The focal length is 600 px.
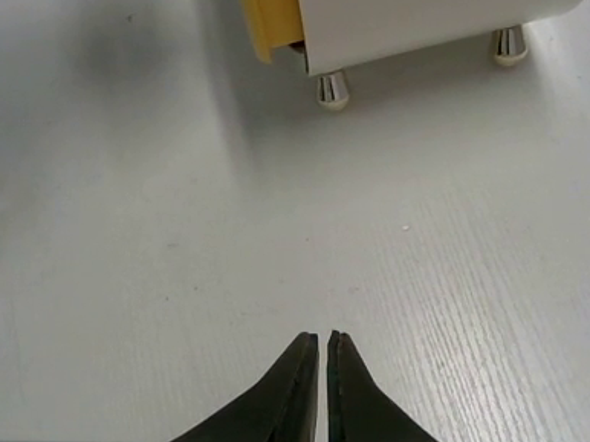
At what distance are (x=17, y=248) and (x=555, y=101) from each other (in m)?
0.38

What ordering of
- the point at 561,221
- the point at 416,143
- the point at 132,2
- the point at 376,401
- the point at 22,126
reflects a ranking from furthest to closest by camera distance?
the point at 132,2
the point at 22,126
the point at 416,143
the point at 561,221
the point at 376,401

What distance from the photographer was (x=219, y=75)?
45.7 cm

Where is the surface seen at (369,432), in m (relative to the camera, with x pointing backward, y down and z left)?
(-0.083, 0.030, -0.011)

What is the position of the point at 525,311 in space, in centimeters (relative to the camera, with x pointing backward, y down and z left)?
(-34.5, 5.4, -13.8)

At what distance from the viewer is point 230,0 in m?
0.49

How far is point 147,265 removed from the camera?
1.306 ft

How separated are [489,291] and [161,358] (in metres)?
0.20

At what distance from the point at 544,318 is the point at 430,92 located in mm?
177

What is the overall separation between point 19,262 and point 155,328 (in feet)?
0.36

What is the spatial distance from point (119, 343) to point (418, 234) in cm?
19.9

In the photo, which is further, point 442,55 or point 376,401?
point 442,55

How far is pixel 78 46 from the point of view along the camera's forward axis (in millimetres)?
490

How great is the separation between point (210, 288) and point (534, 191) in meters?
0.22

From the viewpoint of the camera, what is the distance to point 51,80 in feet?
1.57

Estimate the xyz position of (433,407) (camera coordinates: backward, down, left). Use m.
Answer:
(-0.329, 0.107, -0.079)

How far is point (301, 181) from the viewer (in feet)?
1.34

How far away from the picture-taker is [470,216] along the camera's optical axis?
377mm

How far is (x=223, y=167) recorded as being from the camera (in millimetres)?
421

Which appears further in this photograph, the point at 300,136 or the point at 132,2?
the point at 132,2

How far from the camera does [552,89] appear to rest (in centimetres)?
40.9

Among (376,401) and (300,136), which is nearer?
(376,401)

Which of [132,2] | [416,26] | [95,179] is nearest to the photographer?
[416,26]
